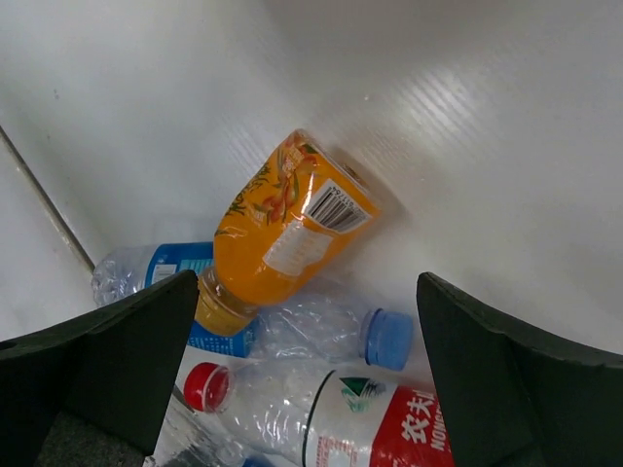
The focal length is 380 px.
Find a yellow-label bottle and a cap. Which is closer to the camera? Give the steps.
Yellow-label bottle: pixel (306, 204), depth ≈ 17.8 cm
Cap: pixel (206, 384), depth ≈ 25.7 cm
Comparison: 17.8 < 25.7
Closer: yellow-label bottle
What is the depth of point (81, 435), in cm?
7.9
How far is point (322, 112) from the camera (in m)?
0.238
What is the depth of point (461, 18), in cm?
19.9
